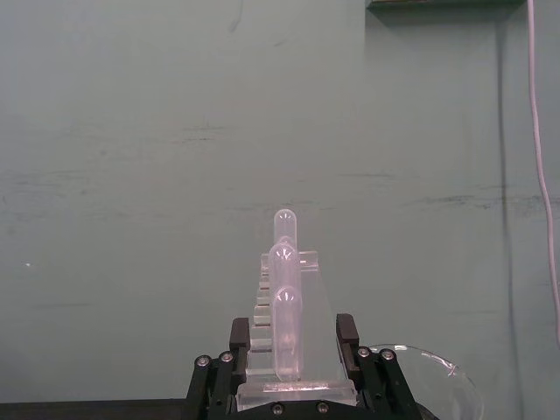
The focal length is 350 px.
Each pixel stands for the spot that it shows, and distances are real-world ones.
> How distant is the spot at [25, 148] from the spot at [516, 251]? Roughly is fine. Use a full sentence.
The vector from the spot at [516, 251] to the spot at [25, 148] has a length of 90 cm.
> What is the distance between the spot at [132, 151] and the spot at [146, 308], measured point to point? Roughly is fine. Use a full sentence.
The actual distance between the spot at [132, 151] and the spot at [146, 308] is close to 30 cm.
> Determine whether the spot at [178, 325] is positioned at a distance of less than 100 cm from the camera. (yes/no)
Yes
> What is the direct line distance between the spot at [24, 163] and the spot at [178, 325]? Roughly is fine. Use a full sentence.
The Euclidean distance from the spot at [24, 163] to the spot at [178, 325] measures 40 cm.
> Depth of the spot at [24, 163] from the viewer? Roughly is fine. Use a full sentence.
The camera is separated from the spot at [24, 163] by 59 cm.
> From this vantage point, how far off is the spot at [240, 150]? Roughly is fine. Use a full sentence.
The spot at [240, 150] appears at a camera distance of 58 cm.
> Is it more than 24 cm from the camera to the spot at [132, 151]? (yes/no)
Yes
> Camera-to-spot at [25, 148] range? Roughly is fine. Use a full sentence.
Along the camera's viewing axis, the spot at [25, 148] is 59 cm out.
